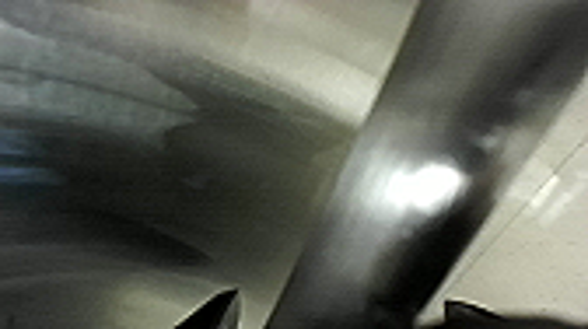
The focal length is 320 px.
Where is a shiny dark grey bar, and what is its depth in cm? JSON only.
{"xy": [488, 71], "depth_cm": 11.9}
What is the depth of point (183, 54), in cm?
12.4
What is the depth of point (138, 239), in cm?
16.3
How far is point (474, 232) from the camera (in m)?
0.138
